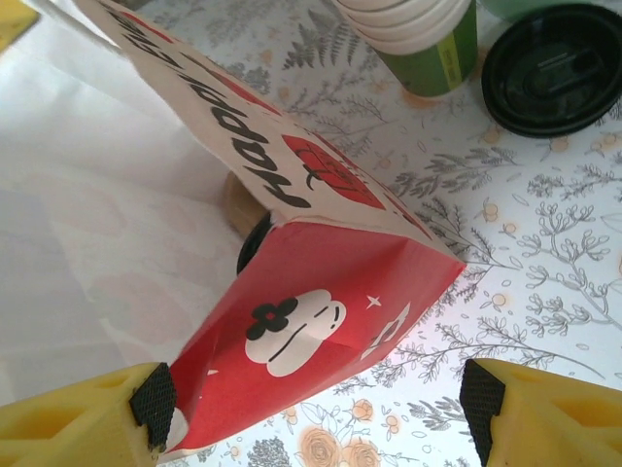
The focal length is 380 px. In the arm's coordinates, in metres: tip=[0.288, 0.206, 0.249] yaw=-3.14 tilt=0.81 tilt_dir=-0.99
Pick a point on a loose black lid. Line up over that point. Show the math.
Loose black lid: at (552, 66)
Where the gripper would land: (468, 332)
Error right in the picture ≈ 0.080 m
Error up in the picture ≈ 0.187 m
Picture right, in the arm's axes = (cos(yaw), sin(yaw)) = (cos(-3.14), sin(-3.14)) = (-1.000, -0.002)
Picture up, in the arm's axes = (-sin(yaw), cos(yaw)) = (0.002, -1.000)
Move = error right × picture right + error up × picture up = 0.080 × (-1.000, -0.002) + 0.187 × (0.002, -1.000) = (-0.080, -0.187) m
Goal = tip + move = (0.288, 0.206) + (-0.080, -0.187) = (0.208, 0.019) m
Length of the move = √((-0.080)² + (-0.187)²) = 0.203 m
Lined up before moving (within 0.02 m)? 0.203 ≥ 0.02, so no
